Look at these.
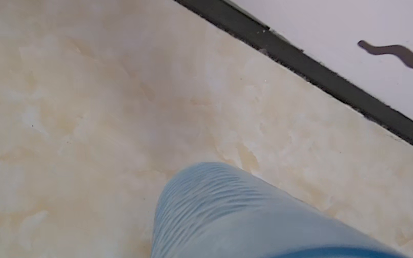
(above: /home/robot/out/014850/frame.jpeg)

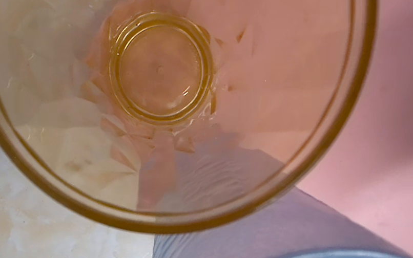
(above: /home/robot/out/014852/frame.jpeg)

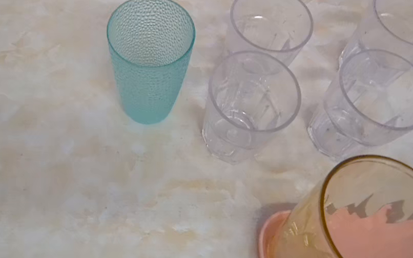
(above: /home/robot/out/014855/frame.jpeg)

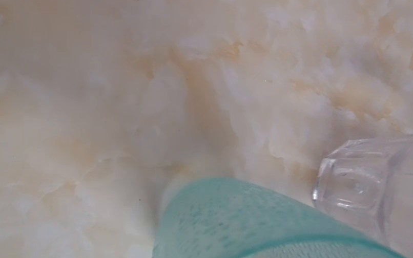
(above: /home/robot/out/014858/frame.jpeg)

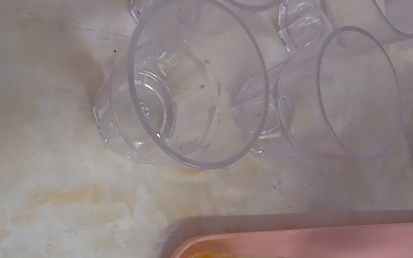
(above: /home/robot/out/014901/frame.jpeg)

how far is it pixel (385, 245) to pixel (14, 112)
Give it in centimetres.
37.3

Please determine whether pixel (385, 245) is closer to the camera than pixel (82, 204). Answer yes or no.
No.

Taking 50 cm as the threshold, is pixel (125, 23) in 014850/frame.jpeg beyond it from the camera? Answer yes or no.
No.

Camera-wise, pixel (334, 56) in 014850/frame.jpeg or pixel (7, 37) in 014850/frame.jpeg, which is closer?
pixel (7, 37) in 014850/frame.jpeg

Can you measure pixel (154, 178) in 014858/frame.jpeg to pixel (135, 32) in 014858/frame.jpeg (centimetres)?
7.7

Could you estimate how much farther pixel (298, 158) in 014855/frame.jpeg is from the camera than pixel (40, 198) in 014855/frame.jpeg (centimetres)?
8.0

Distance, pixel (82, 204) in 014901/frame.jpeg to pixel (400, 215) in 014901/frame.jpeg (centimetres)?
35.0

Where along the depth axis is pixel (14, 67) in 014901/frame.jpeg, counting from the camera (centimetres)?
20.3

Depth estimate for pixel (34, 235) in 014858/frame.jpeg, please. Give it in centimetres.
16.2

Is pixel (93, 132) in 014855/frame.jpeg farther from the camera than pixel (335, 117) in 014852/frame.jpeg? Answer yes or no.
Yes.

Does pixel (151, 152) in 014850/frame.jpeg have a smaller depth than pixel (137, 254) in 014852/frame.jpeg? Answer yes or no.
No.

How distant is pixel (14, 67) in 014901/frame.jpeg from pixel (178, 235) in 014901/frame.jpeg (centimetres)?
15.9

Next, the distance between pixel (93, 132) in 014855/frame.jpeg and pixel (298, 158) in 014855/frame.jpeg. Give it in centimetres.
23.3

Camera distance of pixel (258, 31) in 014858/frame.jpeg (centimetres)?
22.5

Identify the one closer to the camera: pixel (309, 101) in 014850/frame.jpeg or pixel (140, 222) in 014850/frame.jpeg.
pixel (140, 222) in 014850/frame.jpeg

